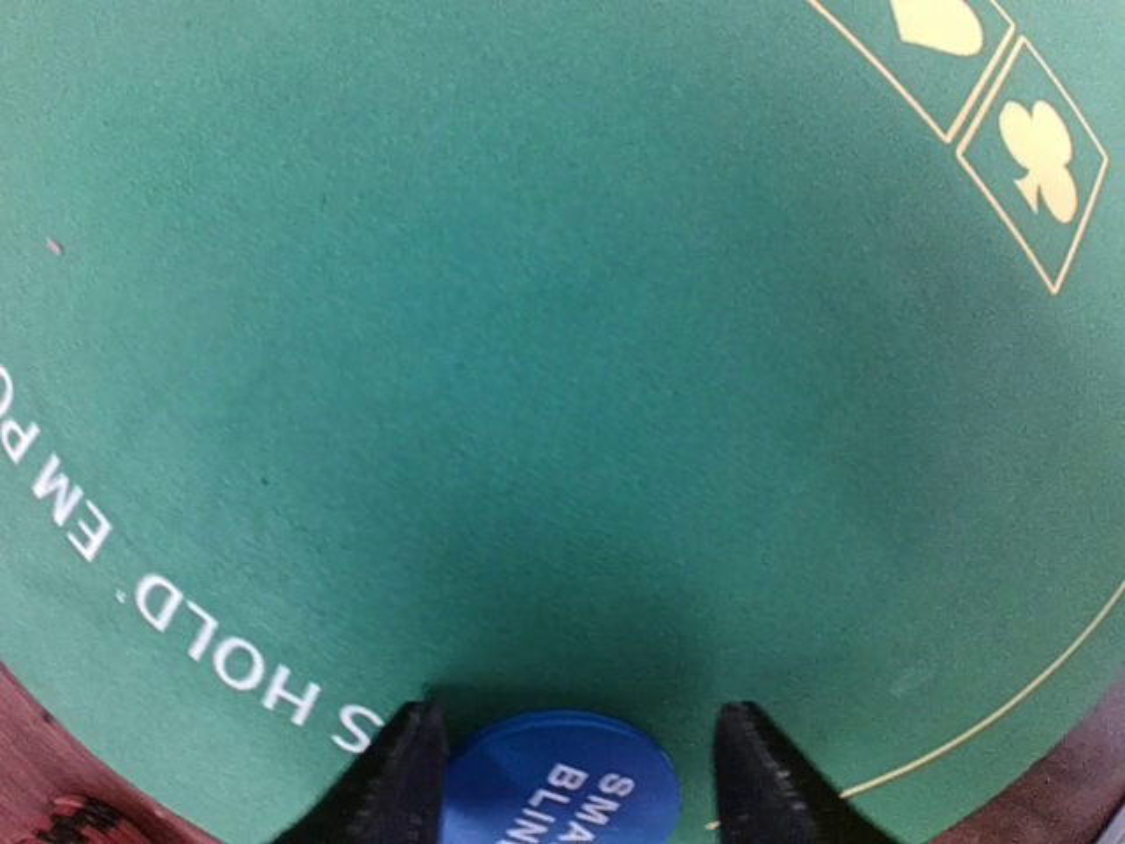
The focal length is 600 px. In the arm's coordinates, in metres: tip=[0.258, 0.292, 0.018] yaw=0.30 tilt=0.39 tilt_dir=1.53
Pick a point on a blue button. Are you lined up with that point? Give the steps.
Blue button: at (545, 778)
Where the gripper would land: (579, 731)
Offset right in the picture ≈ -0.006 m
Offset up in the picture ≈ -0.010 m
Picture right, in the arm's axes = (cos(yaw), sin(yaw)) = (cos(0.30), sin(0.30)) = (0.955, 0.296)
Picture up, in the arm's axes = (-sin(yaw), cos(yaw)) = (-0.296, 0.955)
Move = offset right * picture right + offset up * picture up = -0.006 * (0.955, 0.296) + (-0.010) * (-0.296, 0.955) = (-0.003, -0.011) m
Target = tip + move = (0.258, 0.292) + (-0.003, -0.011) = (0.255, 0.281) m
Length of the move = sqrt((-0.003)^2 + (-0.011)^2) = 0.011 m
Lined up (within 0.02 m)? 0.011 < 0.02, so yes
